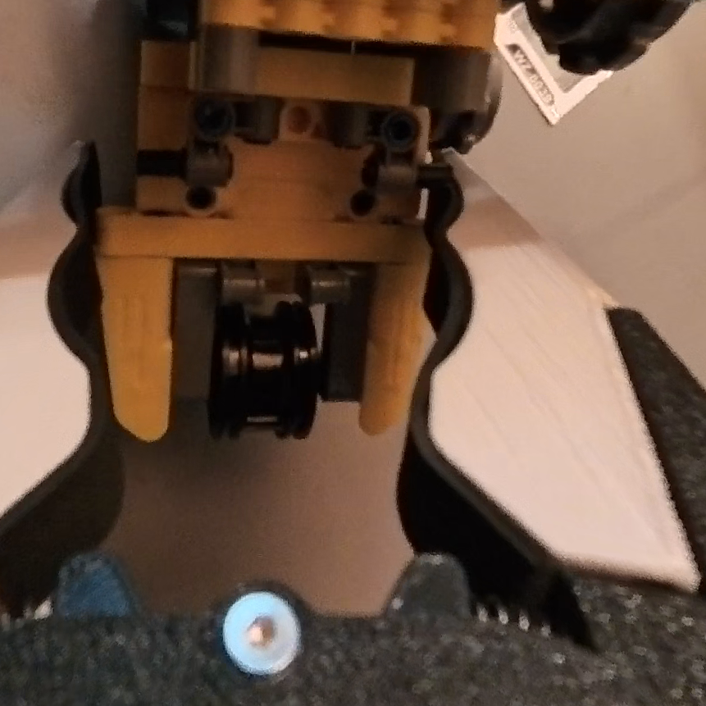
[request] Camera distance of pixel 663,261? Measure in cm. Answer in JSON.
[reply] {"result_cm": 25.3}
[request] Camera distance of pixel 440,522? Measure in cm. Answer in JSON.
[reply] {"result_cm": 8.2}
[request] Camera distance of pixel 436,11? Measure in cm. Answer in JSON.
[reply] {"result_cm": 8.7}
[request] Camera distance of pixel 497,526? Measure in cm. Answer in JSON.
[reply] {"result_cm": 7.3}
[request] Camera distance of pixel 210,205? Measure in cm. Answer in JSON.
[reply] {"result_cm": 11.0}
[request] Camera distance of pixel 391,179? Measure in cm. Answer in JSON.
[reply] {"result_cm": 11.3}
